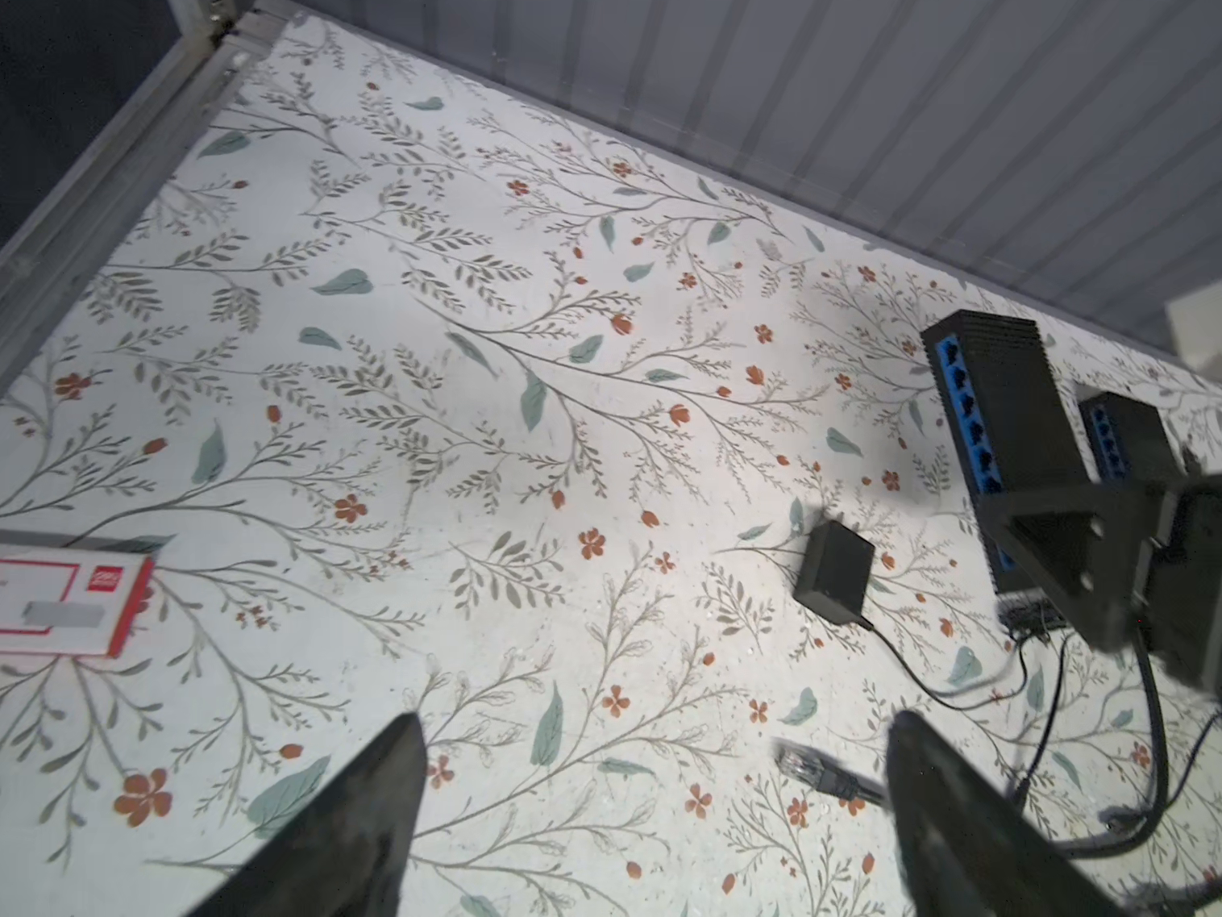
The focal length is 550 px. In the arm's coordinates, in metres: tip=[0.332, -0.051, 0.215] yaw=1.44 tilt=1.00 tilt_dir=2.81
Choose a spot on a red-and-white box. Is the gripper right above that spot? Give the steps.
Red-and-white box: at (39, 589)
Going straight down, the gripper lands at: (524, 752)
Gap right in the picture: about -0.203 m
Gap up in the picture: about 0.056 m
Picture right, in the arm's axes = (cos(yaw), sin(yaw)) = (cos(1.44), sin(1.44)) = (0.130, 0.991)
Picture up, in the arm's axes = (-sin(yaw), cos(yaw)) = (-0.991, 0.130)
Move = gap right * picture right + gap up * picture up = -0.203 * (0.130, 0.991) + 0.056 * (-0.991, 0.130) = (-0.082, -0.194) m
New position = tip + move = (0.332, -0.051) + (-0.082, -0.194) = (0.250, -0.245) m
Distance to move = sqrt((-0.082)^2 + (-0.194)^2) = 0.211 m
Lined up (within 0.02 m)? 0.211 >= 0.02, so no
